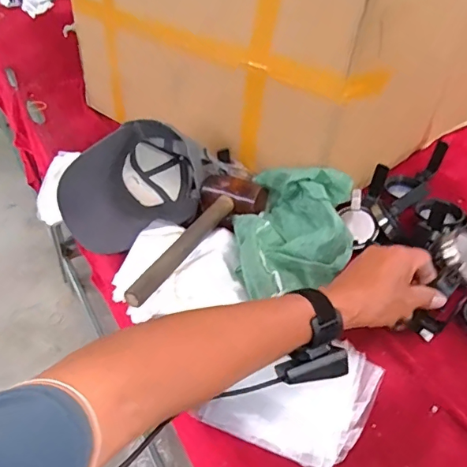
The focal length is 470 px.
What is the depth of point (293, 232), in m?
0.59
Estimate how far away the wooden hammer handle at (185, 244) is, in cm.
64.4
